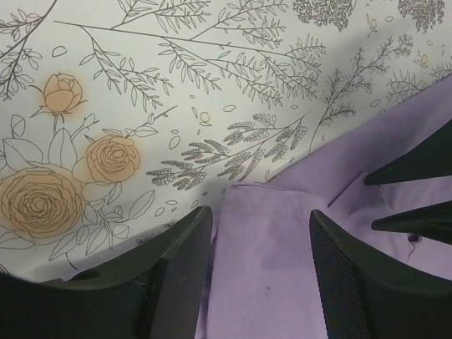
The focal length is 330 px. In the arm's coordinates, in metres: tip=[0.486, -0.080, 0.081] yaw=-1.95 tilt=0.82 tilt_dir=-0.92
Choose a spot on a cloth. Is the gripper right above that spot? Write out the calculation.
Cloth: at (261, 322)
Spot straight below the gripper: (208, 186)
Gap right in the picture ~ 0.035 m
Gap up in the picture ~ -0.103 m
Picture right, in the arm's axes = (cos(yaw), sin(yaw)) = (cos(-1.95), sin(-1.95)) = (-0.370, -0.929)
Picture up, in the arm's axes = (-sin(yaw), cos(yaw)) = (0.929, -0.370)
Move = gap right * picture right + gap up * picture up = 0.035 * (-0.370, -0.929) + (-0.103) * (0.929, -0.370) = (-0.109, 0.006) m
New position = tip + move = (0.486, -0.080) + (-0.109, 0.006) = (0.377, -0.074) m
Distance to move = sqrt((-0.109)**2 + 0.006**2) = 0.109 m
Lined up (within 0.02 m)? 0.109 >= 0.02, so no
